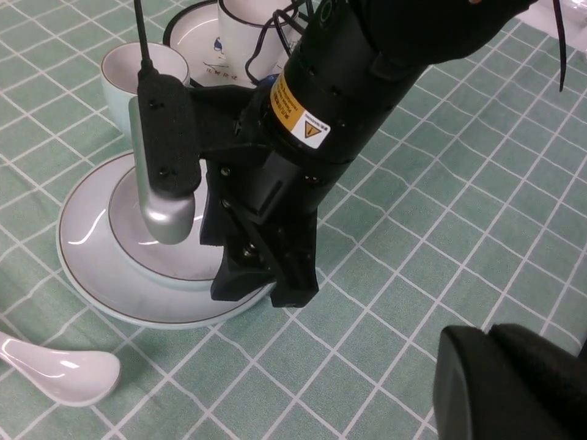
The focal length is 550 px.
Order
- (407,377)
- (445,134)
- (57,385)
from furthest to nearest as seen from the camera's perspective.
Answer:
(445,134) > (407,377) > (57,385)

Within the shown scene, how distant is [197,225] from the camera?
17.88 inches

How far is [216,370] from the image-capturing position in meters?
0.384

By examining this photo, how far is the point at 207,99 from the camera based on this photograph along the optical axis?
29.1cm

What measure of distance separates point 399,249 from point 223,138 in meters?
0.249

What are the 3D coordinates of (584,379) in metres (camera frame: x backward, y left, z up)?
(-0.088, -0.045, -0.025)

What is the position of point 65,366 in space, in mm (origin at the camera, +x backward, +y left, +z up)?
(-361, 151, -97)

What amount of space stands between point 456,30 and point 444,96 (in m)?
0.431

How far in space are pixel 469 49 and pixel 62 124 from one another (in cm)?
39.8

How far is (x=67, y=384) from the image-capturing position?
1.168 ft

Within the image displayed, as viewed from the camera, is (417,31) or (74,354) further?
(74,354)

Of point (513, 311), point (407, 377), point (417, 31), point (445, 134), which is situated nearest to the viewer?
point (417, 31)

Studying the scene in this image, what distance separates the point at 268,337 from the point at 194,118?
0.196 m

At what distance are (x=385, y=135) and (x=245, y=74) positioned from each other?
15.8cm

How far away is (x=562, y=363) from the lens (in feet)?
0.304

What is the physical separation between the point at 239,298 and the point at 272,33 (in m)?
0.269

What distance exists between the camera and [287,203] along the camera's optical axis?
0.977 feet

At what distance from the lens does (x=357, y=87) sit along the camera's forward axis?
24.8 cm

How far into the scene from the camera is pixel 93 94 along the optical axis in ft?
1.769

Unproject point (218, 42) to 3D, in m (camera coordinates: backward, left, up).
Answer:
(-0.605, 0.082, 0.194)

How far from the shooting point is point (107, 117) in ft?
1.713

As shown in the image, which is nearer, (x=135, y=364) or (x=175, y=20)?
(x=135, y=364)

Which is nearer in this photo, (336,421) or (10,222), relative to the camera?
(336,421)
